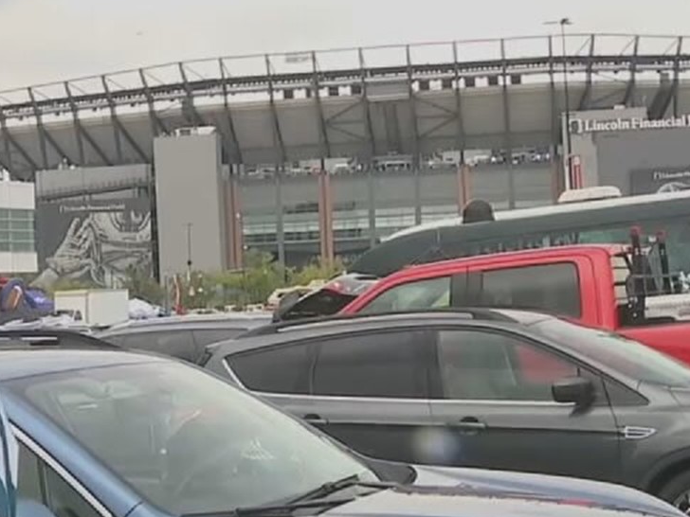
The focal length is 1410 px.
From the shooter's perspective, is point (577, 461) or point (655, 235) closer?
point (577, 461)

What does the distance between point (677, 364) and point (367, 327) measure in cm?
183

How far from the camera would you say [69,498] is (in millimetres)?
3999

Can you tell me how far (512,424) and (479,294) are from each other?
12.2 feet

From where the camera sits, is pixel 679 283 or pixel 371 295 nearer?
pixel 371 295

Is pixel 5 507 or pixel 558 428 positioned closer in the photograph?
pixel 5 507

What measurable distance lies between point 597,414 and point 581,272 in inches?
140

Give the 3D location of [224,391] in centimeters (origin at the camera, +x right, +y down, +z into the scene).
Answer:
(-45, 49, 520)

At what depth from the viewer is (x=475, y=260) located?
1192cm

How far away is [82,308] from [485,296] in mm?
52306

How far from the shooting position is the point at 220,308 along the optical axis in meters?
70.7

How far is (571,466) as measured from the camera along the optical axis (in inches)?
312

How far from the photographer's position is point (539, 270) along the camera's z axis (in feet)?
38.0

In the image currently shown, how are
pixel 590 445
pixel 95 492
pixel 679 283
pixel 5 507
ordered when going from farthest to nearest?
1. pixel 679 283
2. pixel 590 445
3. pixel 95 492
4. pixel 5 507

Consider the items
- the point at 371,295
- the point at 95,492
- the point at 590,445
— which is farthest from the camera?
the point at 371,295

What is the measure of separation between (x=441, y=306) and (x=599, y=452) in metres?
3.73

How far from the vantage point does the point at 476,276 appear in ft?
38.7

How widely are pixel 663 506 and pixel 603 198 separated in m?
14.0

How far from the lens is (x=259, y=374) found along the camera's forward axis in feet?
28.1

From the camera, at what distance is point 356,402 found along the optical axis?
27.4 feet

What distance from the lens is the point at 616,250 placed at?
1191 centimetres

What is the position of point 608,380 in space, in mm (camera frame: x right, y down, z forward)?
(1456, 676, 8018)

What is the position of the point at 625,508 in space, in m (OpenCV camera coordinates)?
(0.90, 0.81, 4.66)
